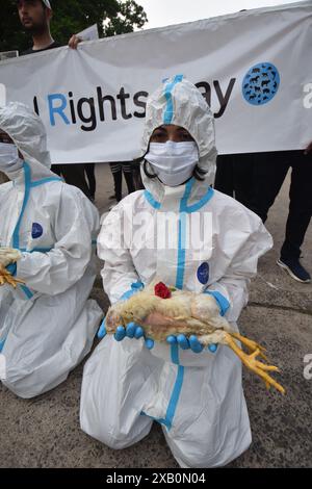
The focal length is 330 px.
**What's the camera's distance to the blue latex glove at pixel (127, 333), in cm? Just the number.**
75.8

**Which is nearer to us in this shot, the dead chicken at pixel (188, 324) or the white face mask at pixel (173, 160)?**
dead chicken

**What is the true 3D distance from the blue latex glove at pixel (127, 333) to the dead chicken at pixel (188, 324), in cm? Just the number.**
15.0

